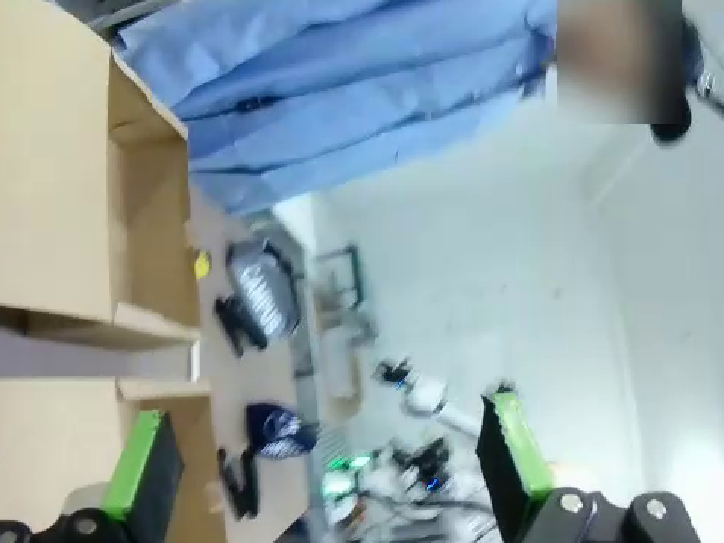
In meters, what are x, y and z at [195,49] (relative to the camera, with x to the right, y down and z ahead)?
(-0.216, -0.293, 0.660)

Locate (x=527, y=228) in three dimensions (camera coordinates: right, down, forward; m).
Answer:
(1.227, -0.315, 3.954)

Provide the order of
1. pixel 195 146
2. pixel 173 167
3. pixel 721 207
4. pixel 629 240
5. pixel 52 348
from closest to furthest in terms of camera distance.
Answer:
pixel 52 348 → pixel 173 167 → pixel 195 146 → pixel 721 207 → pixel 629 240

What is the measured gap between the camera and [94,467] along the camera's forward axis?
1.037ft

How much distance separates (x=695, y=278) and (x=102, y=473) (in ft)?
10.664

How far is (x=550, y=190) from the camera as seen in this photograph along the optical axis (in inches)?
158.21

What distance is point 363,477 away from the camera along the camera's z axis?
7.579ft

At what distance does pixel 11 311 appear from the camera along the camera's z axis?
365 millimetres

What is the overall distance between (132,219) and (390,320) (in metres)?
3.346

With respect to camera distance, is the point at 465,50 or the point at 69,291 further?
the point at 465,50

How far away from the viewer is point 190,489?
1.726 feet

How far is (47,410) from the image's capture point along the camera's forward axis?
29.0 centimetres

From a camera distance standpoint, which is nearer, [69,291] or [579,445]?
[69,291]

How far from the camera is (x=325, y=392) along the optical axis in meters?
2.176

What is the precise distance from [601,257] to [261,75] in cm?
369.1

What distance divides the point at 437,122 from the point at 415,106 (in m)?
0.057

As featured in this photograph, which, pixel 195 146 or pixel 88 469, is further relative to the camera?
pixel 195 146

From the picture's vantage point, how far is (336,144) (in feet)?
2.665

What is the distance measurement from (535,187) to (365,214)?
1.315 meters

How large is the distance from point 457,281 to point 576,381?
3.681ft

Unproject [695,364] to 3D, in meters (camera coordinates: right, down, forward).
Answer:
(1.998, 0.556, 2.845)

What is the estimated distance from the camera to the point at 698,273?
276.3 cm

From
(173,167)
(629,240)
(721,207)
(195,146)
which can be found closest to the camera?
(173,167)
